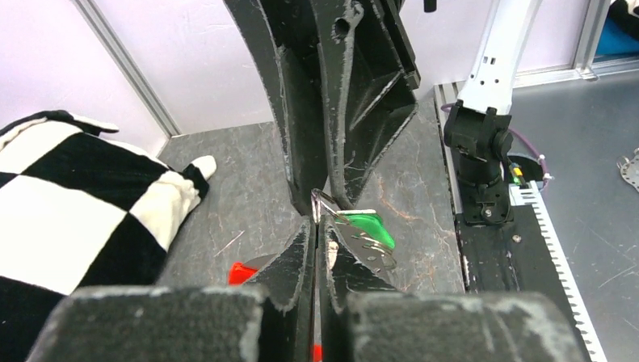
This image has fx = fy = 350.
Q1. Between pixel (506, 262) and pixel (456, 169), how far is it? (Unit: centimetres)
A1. 19.3

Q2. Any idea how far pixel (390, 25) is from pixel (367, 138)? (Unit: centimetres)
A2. 6.1

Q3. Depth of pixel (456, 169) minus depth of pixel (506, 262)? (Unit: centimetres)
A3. 14.0

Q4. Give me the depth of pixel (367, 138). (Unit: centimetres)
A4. 17.3

